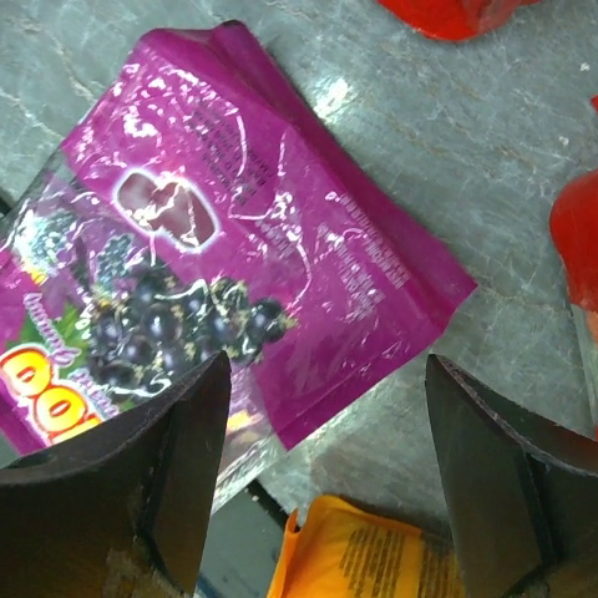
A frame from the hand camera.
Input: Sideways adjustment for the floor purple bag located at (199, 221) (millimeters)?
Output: Left: 42 mm.
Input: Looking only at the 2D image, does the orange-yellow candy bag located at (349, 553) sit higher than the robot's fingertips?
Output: No.
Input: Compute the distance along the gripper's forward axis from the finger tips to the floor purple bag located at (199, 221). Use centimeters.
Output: About 4.4 cm.
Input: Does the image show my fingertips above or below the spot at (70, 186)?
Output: Below.
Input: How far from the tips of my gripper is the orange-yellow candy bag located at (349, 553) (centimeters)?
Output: About 9.1 cm.
